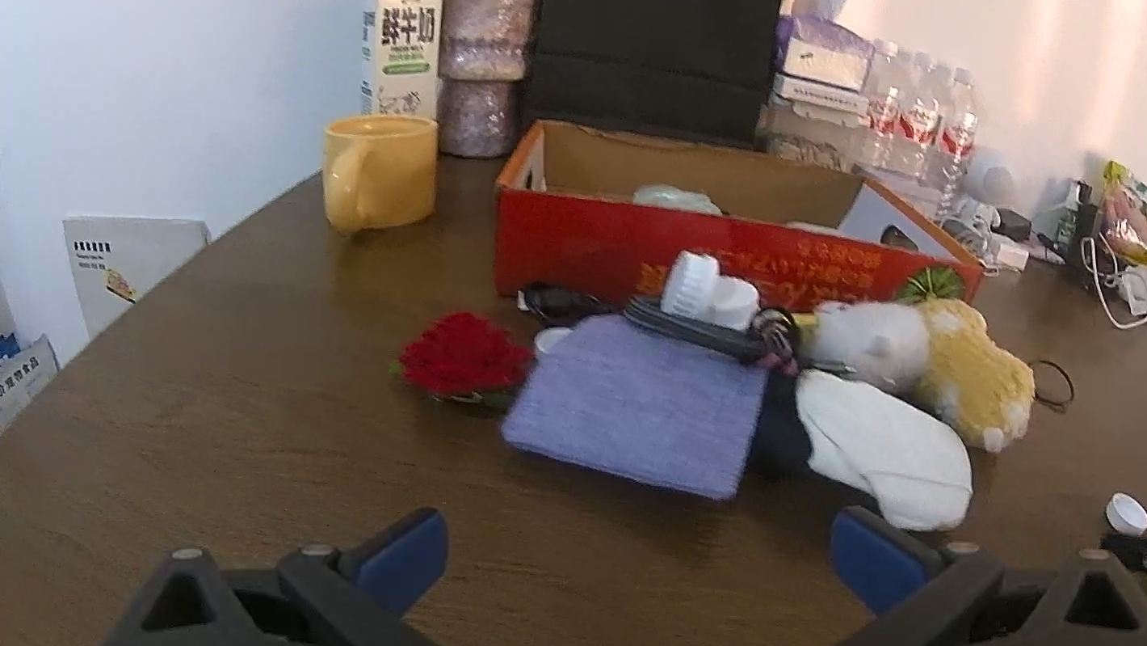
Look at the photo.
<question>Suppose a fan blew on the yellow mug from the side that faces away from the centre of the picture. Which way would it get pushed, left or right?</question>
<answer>right</answer>
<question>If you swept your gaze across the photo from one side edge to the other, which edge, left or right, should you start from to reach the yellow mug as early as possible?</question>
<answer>left</answer>
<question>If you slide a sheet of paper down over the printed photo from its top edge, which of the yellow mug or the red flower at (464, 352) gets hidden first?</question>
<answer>the yellow mug</answer>
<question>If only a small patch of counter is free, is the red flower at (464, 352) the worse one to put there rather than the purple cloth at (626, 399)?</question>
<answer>no</answer>
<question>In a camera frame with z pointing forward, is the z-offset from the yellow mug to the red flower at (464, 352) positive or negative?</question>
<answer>negative</answer>
